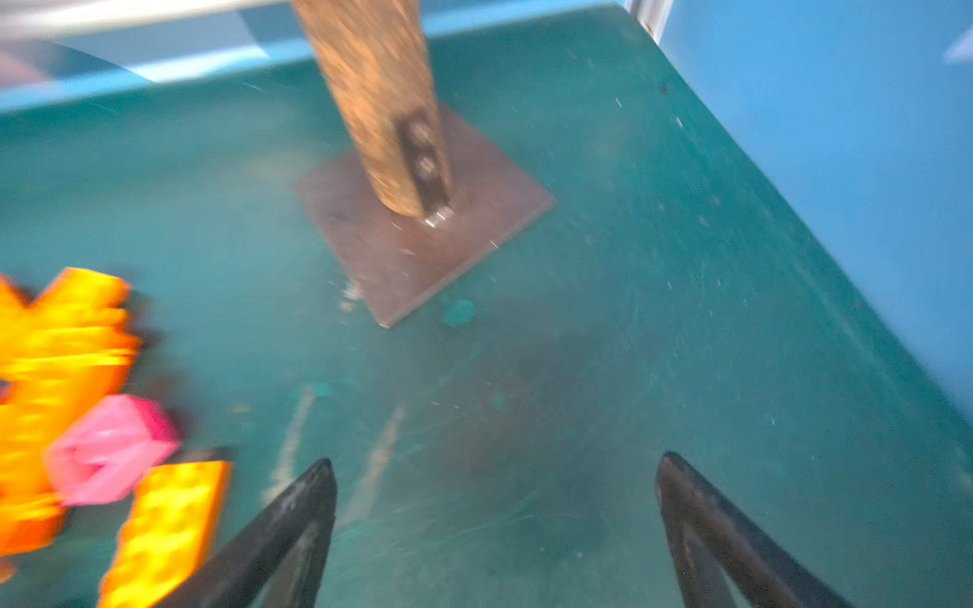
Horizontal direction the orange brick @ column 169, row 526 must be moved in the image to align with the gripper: right.
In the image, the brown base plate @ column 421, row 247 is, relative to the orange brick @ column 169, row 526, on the right.
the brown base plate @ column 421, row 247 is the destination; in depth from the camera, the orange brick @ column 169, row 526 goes farther
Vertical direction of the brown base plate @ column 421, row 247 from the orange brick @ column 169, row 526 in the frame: up
